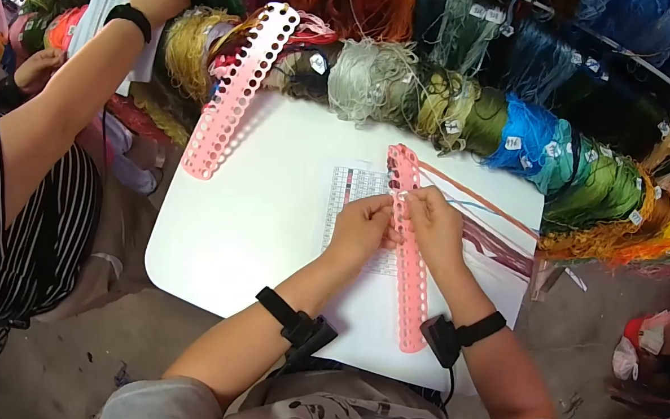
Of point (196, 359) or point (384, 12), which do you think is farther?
point (384, 12)

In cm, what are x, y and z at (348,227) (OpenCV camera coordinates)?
(1.6, 2.1, 41.0)

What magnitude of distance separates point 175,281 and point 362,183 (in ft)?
1.050

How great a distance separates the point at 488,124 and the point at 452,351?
31.2cm

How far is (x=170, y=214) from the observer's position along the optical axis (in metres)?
0.501

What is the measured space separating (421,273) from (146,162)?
52.41 inches

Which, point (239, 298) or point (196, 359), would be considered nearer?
point (196, 359)

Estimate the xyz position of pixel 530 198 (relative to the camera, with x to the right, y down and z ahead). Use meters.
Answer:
(0.327, -0.022, 0.517)

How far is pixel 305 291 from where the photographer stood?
1.219 feet

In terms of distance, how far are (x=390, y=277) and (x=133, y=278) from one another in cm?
52.7

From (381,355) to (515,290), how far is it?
0.233 meters

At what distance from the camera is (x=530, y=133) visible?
42.9 cm

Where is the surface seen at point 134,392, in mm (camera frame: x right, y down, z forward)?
(-209, 191, 283)

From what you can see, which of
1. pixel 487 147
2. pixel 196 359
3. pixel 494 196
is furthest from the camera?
pixel 494 196

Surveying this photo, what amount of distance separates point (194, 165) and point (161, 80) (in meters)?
0.186

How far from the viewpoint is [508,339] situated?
379 millimetres

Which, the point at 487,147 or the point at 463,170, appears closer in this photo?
the point at 487,147

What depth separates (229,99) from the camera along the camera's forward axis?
1.578 ft

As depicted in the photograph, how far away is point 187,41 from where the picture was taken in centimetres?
47.2

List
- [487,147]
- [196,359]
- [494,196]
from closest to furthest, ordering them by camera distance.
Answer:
[196,359]
[487,147]
[494,196]

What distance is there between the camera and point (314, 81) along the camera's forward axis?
1.553 feet

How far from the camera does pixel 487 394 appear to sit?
0.355 meters

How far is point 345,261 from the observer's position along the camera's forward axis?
390 mm
